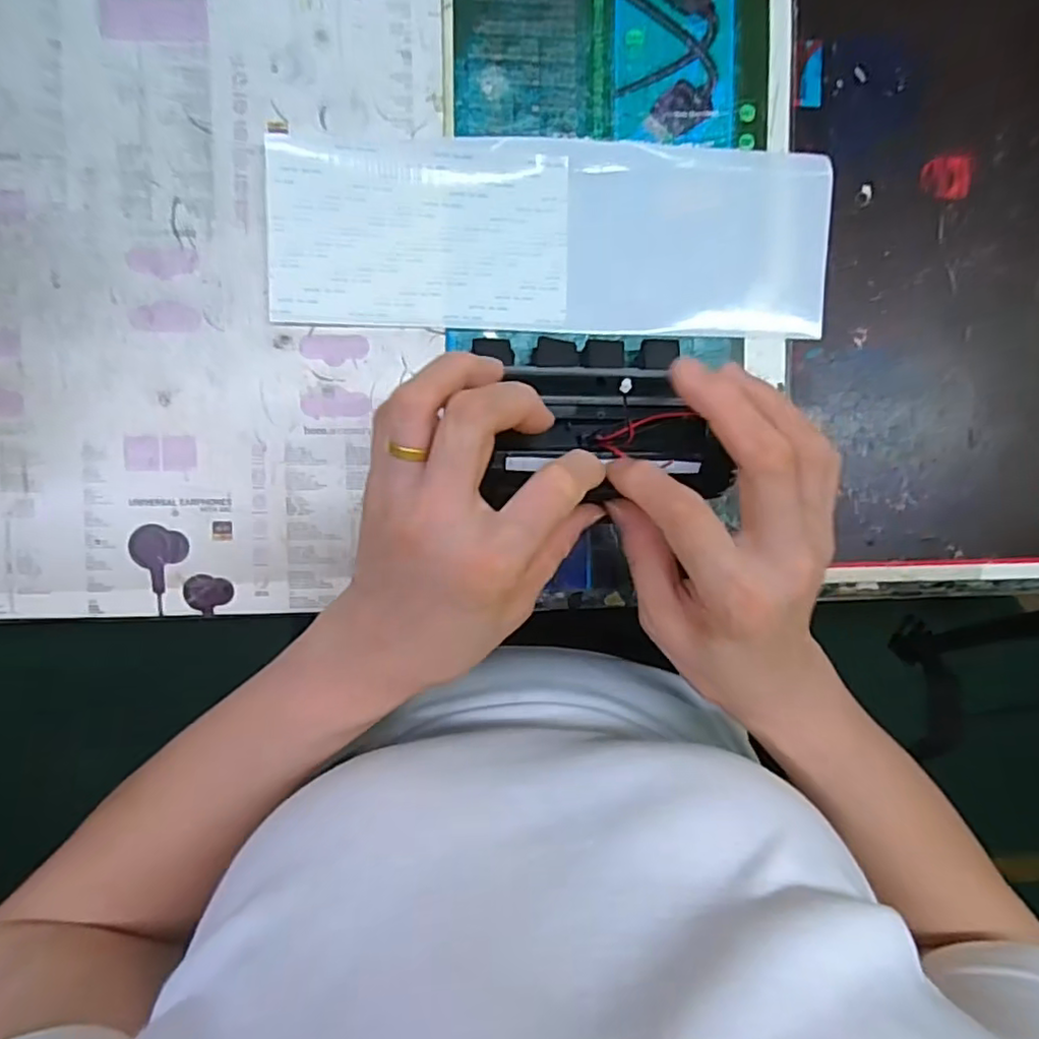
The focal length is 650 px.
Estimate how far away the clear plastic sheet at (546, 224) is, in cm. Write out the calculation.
Endpoints: (268, 227), (828, 241)
Actual size ≈ 30.4 cm
Apparent size = √((828 − 268)² + (241 − 227)²) = 560 px
Distance from the camera = focal length × actual size / apparent size = 650 × 30.4 / 560 = 35.3 cm
